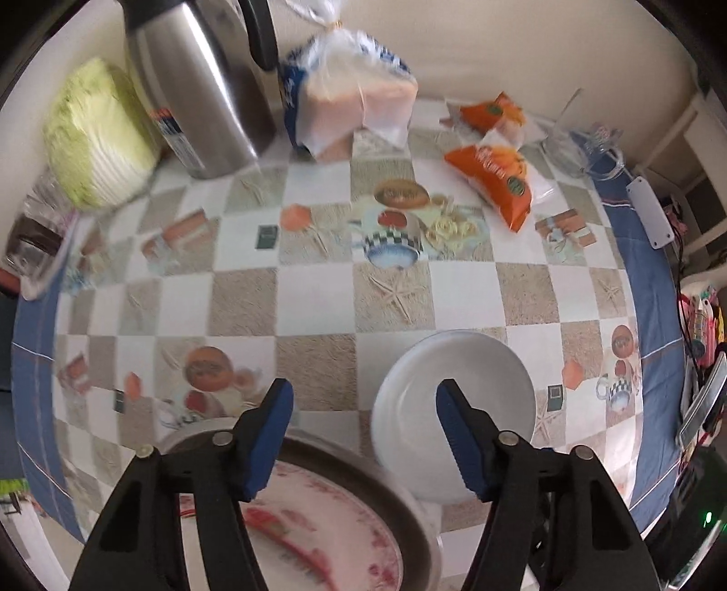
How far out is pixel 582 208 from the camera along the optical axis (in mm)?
257

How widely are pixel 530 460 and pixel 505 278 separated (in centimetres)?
20.5

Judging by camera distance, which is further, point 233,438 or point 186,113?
point 186,113

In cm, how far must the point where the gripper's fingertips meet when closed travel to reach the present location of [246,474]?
7.5

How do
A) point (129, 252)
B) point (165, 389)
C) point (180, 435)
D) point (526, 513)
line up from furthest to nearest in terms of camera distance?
point (129, 252), point (165, 389), point (180, 435), point (526, 513)

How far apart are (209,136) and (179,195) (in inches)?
3.57

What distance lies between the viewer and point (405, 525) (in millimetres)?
133

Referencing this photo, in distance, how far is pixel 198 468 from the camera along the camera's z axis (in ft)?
0.195

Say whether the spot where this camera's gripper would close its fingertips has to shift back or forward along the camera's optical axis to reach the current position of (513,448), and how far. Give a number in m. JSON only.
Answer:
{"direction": "back", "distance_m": 0.062}

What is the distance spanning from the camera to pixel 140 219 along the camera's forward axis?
9.92 inches

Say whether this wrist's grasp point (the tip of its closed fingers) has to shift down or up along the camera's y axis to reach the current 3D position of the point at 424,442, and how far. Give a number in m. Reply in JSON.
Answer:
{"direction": "down", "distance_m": 0.062}

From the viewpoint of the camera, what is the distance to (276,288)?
0.756 ft

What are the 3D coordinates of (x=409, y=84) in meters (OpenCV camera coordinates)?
(0.041, -0.198, 0.181)

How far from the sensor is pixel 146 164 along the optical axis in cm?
23.5

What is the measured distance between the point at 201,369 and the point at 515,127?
425mm

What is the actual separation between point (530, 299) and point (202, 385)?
12.15 inches

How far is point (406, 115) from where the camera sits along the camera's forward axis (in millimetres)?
212

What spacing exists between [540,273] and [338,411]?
22.9 cm

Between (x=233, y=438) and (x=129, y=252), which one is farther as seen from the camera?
(x=129, y=252)

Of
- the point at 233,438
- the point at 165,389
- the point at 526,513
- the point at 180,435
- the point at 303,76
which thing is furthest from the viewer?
the point at 165,389

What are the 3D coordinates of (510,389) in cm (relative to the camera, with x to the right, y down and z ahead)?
(10.3, 5.4, 17.0)

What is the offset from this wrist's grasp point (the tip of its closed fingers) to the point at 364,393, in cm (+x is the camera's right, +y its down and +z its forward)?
(0.2, 2.9, 8.0)

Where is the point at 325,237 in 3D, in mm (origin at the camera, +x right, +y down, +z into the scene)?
(-33, -66, 241)

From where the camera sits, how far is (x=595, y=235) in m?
0.249

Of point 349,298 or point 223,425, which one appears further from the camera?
point 349,298

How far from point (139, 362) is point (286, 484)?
0.630 feet

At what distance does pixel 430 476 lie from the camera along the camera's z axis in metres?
0.166
